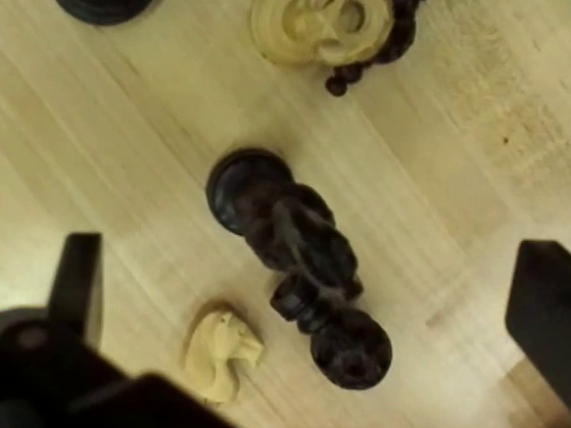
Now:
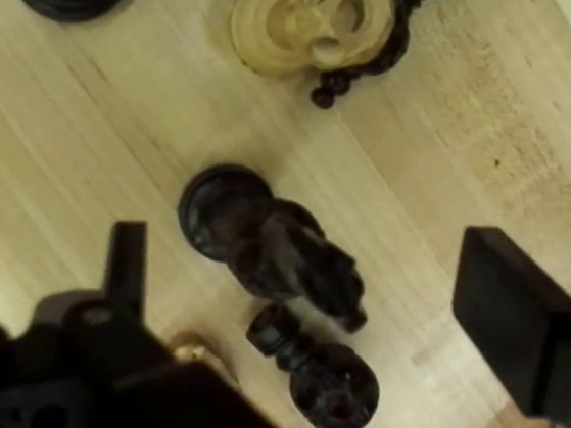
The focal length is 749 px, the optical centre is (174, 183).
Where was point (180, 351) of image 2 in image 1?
[207, 320]
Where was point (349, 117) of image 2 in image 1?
[363, 103]
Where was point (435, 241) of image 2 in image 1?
[447, 214]
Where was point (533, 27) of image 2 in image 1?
[540, 11]
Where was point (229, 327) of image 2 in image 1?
[255, 294]
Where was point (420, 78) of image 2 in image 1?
[430, 63]
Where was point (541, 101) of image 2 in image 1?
[549, 81]
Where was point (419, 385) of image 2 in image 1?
[432, 346]
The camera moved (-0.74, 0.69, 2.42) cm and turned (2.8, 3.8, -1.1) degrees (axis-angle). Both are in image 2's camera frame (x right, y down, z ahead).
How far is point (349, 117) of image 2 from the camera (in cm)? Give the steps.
Match in image 1: (363, 103)
Lens distortion: small
Without the rotation = (363, 103) rotated by (-2.8, -3.8, 1.1) degrees = (311, 144)
Shift in x = 311 - 349 = -38 px
Pixels from centre = 311 - 174 = 137 px
Depth = (focal length * move right - pixels from centre * move ahead) / shift = (749 * (-0.74) - 137 * 2.42) / (-38) = (-554.26 - 331.54) / (-38) = -885.8 / (-38) = 23.3 cm
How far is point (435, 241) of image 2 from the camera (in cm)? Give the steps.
Match in image 1: (447, 214)
Lens distortion: small
Without the rotation = (447, 214) rotated by (-2.8, -3.8, 1.1) degrees = (392, 254)
Shift in x = 392 - 435 = -43 px
Pixels from centre = 392 - 174 = 218 px
Depth = (focal length * move right - pixels from centre * move ahead) / shift = (749 * (-0.74) - 218 * 2.42) / (-43) = (-554.26 - 527.56) / (-43) = -1081.82 / (-43) = 25.2 cm
